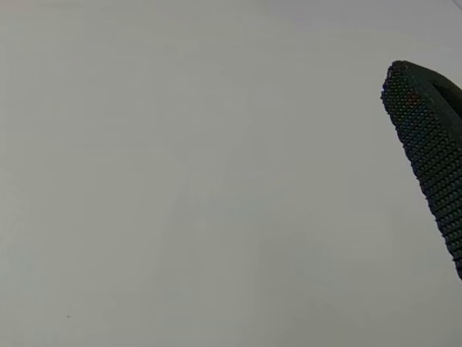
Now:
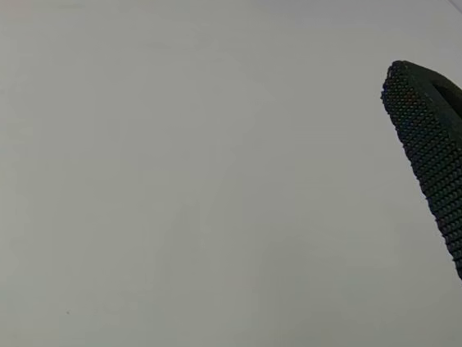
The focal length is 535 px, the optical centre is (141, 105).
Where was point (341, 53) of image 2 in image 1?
[342, 53]
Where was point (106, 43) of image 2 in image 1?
[106, 42]
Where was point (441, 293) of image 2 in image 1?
[443, 295]
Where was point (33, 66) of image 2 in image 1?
[32, 66]
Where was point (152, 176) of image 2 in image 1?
[153, 177]
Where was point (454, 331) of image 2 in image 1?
[455, 333]
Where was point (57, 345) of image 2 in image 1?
out of view
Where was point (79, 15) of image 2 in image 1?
[79, 14]
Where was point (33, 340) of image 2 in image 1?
[34, 342]
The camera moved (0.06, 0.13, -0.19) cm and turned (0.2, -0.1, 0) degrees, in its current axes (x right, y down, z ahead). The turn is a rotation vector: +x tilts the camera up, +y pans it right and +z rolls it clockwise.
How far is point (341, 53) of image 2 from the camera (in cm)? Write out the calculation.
In image 1: (342, 53)
Lens distortion: small
Without the rotation = (342, 53) rotated by (-0.2, 0.1, 0) degrees = (343, 55)
Shift in x = 343 - 341 = 2 px, too small to triangulate
Estimated depth ≈ 38.3 cm
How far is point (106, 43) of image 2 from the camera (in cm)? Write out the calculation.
In image 1: (106, 42)
Lens distortion: small
Without the rotation = (106, 42) rotated by (-0.2, 0.1, 0) degrees = (107, 44)
Shift in x = 107 - 106 = 1 px, too small to triangulate
Estimated depth ≈ 40.4 cm
